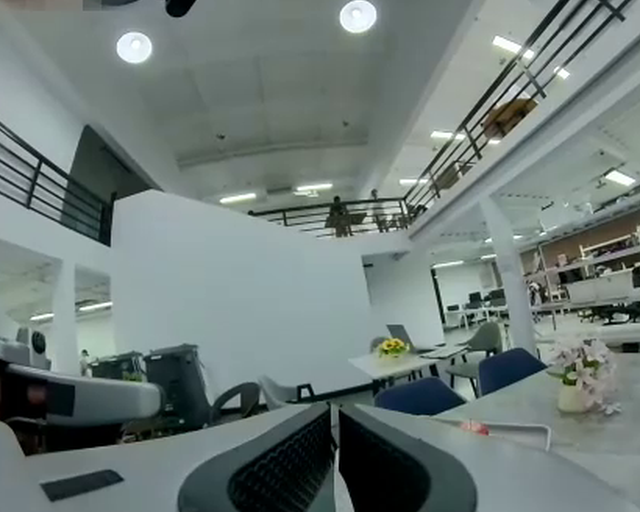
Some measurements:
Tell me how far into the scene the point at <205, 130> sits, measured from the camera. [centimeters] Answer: 514.5 cm
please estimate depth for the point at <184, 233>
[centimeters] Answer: 311.4 cm
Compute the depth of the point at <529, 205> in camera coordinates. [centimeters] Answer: 346.1 cm
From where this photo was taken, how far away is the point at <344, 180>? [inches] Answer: 289.9 in
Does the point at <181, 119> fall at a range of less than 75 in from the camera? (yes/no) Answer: no
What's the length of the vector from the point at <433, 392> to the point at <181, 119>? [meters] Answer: 6.505 m
